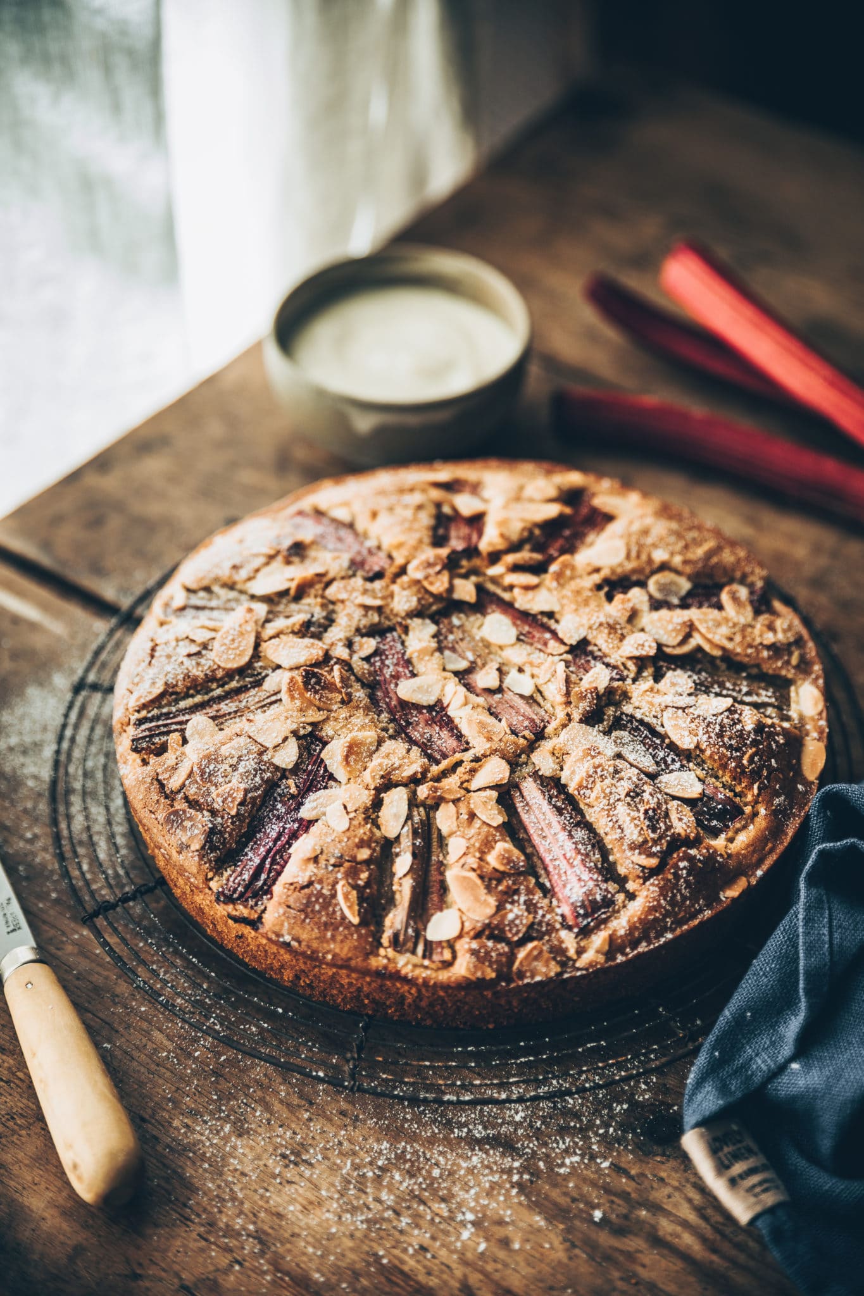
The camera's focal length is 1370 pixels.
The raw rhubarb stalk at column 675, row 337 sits 26 inches from the camera.
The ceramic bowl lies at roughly 22 inches from the camera.
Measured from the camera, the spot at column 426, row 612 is 20 inches away.
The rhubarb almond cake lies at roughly 18 inches from the camera.
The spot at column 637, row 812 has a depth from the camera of 18 inches.
